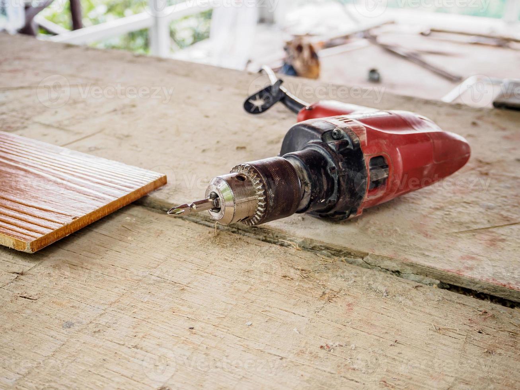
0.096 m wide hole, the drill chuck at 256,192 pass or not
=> Yes
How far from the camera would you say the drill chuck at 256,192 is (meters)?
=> 0.473
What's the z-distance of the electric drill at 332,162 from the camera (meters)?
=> 0.513
